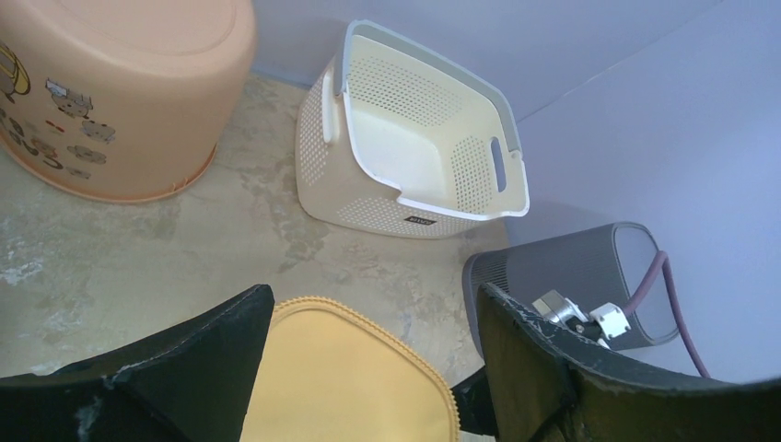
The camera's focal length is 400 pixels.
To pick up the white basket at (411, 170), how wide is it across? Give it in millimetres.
402 millimetres, roughly.

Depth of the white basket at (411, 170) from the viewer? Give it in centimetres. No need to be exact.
81 centimetres or so.

